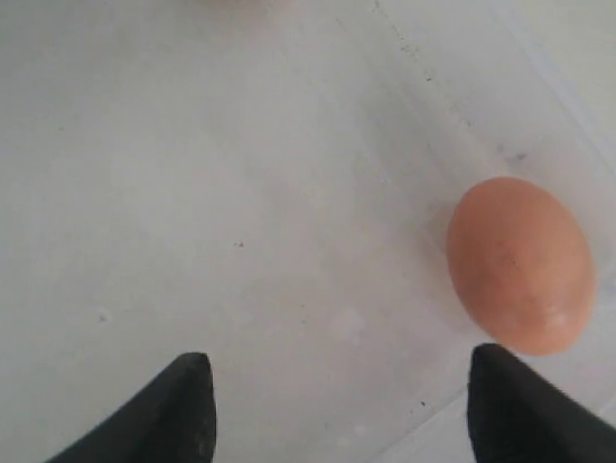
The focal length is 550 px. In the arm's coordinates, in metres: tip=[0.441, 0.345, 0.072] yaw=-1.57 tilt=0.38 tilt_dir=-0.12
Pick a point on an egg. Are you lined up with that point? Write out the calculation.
Egg: at (522, 264)
Spot straight below the gripper: (321, 329)
Gap right in the picture ≈ 0.057 m
Gap up in the picture ≈ 0.027 m
Picture right, in the arm's axes = (cos(yaw), sin(yaw)) = (cos(-1.57), sin(-1.57)) = (0.001, -1.000)
Picture up, in the arm's axes = (-sin(yaw), cos(yaw)) = (1.000, 0.001)
Move = gap right × picture right + gap up × picture up = 0.057 × (0.001, -1.000) + 0.027 × (1.000, 0.001) = (0.027, -0.057) m
Target = tip + move = (0.441, 0.345) + (0.027, -0.057) = (0.468, 0.288) m
Length of the move = √(0.027² + (-0.057)²) = 0.063 m
Lined up (within 0.02 m)? 0.063 ≥ 0.02, so no
